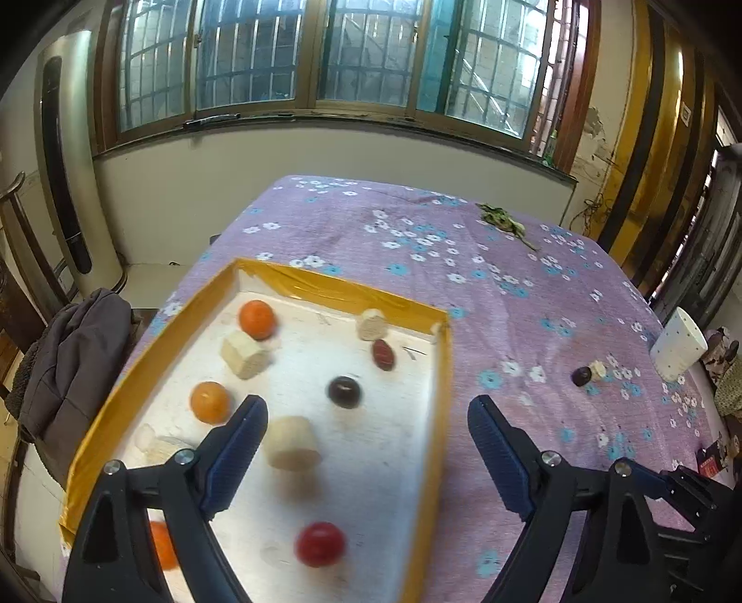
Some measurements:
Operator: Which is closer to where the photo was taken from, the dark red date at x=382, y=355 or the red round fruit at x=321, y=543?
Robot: The red round fruit
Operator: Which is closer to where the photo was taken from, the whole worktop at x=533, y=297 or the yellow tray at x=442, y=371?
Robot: The yellow tray
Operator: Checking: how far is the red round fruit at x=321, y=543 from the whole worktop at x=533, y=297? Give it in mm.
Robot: 400 mm
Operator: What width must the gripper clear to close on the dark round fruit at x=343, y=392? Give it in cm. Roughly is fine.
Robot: 3 cm
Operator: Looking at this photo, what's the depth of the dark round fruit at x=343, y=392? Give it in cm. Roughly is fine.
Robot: 21 cm
